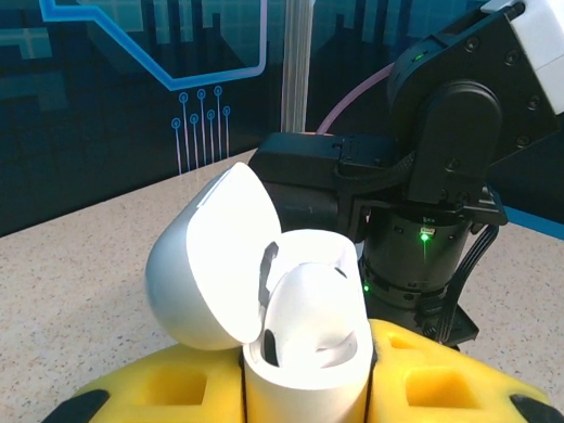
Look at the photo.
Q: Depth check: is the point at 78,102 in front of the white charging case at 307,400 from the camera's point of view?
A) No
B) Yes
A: A
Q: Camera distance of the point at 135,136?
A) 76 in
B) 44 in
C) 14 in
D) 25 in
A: D
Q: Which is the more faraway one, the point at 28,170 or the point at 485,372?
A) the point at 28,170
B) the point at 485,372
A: A
